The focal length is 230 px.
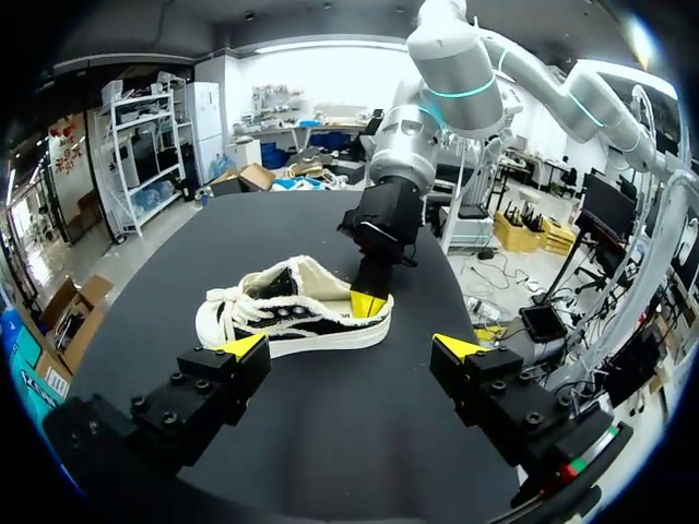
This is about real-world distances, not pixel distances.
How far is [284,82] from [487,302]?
16.084ft

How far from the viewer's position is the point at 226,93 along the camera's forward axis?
305.7 centimetres

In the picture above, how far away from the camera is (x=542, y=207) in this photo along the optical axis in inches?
108.16

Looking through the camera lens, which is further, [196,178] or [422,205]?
[196,178]

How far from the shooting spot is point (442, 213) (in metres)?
1.75

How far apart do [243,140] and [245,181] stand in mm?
2408

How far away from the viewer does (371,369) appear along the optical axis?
0.25 metres

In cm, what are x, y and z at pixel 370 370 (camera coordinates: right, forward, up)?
(2.2, 25.0, -13.6)

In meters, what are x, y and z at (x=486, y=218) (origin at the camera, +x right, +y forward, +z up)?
(1.098, 1.642, 0.304)

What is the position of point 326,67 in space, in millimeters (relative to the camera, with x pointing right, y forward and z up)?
(-504, 3377, 3693)

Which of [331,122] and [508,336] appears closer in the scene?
[508,336]

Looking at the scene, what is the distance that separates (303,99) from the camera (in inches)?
147.76

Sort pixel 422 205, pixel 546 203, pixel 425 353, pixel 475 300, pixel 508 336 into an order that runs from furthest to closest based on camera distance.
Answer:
1. pixel 546 203
2. pixel 475 300
3. pixel 508 336
4. pixel 422 205
5. pixel 425 353

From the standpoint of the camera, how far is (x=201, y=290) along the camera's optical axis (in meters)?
0.34

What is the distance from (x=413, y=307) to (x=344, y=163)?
1.42 metres

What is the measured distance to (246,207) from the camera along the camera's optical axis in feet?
2.04

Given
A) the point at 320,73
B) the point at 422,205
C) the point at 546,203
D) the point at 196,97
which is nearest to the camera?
the point at 422,205

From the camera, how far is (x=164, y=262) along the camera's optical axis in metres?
0.40

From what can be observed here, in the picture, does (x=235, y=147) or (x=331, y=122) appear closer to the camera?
(x=235, y=147)

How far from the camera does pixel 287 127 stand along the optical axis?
371.7 cm

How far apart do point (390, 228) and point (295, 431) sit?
256mm

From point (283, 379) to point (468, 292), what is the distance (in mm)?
1489

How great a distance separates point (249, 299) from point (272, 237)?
0.914 feet
